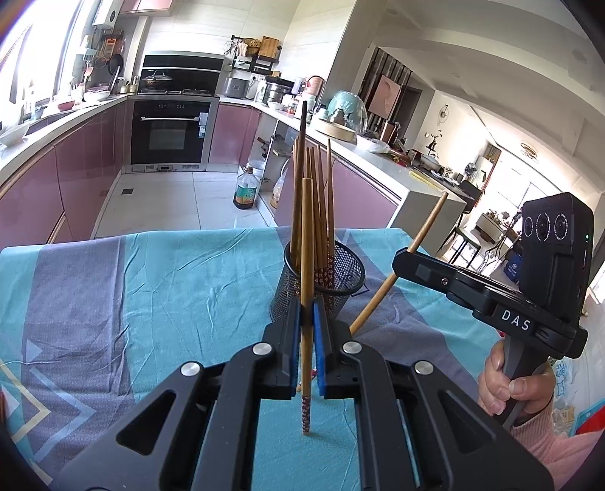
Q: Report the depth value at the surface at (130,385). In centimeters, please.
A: 14.3cm
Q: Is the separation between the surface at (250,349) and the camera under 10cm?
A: yes
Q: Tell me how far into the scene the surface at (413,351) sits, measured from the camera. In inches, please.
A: 11.2in
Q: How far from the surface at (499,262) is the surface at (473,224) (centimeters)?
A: 107.8cm
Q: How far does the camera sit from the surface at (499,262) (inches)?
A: 119.4in
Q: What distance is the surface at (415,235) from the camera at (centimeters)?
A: 91.2cm
